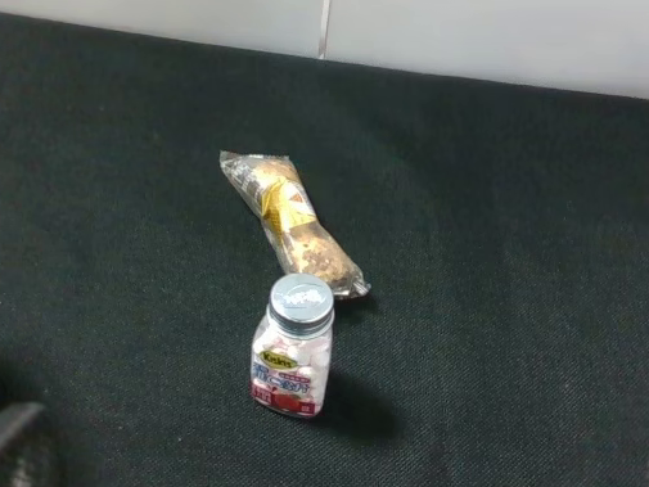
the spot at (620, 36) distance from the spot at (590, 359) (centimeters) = 29.9
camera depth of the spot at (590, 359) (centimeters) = 47.3
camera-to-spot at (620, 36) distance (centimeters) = 63.8
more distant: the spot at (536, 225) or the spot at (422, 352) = spot at (536, 225)
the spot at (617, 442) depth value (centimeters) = 43.3
